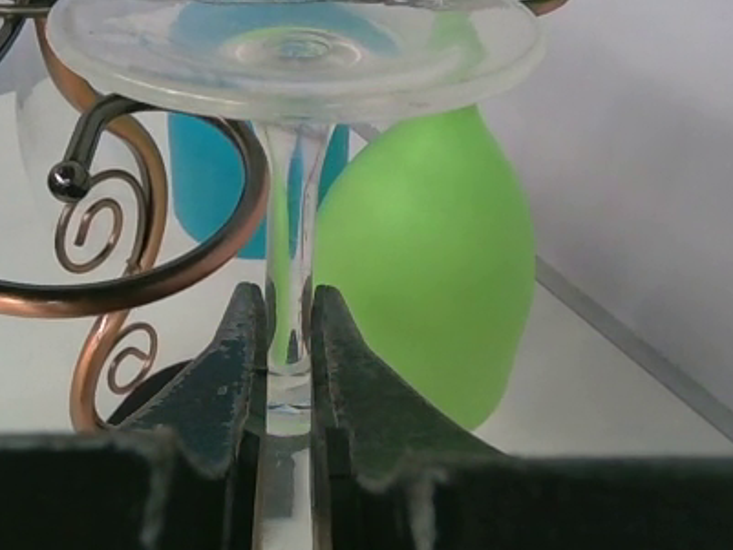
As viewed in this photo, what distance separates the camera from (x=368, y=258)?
217 mm

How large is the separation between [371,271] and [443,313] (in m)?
0.024

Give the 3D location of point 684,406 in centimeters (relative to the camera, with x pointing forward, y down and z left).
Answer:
(50.3, 8.7, -21.1)

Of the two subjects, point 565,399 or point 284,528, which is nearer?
point 284,528

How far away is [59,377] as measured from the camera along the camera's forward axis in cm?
45.9

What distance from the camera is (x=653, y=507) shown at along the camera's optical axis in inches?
1.37

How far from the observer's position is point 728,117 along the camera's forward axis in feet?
1.418

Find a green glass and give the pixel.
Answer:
(428, 240)

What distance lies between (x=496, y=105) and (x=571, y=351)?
8.00 inches

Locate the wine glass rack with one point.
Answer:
(79, 284)

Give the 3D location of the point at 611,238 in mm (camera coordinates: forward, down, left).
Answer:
(540, -28, -179)

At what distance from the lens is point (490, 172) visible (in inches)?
8.39

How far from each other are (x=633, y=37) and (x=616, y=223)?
135 mm

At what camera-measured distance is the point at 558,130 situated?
53.9 cm

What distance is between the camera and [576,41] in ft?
1.618

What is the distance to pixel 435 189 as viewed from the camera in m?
0.208

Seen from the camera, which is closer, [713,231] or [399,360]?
[399,360]

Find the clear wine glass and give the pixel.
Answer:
(293,33)

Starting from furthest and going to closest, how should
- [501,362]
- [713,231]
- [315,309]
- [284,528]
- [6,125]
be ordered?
[6,125], [713,231], [284,528], [501,362], [315,309]

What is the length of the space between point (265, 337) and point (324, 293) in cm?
2.1
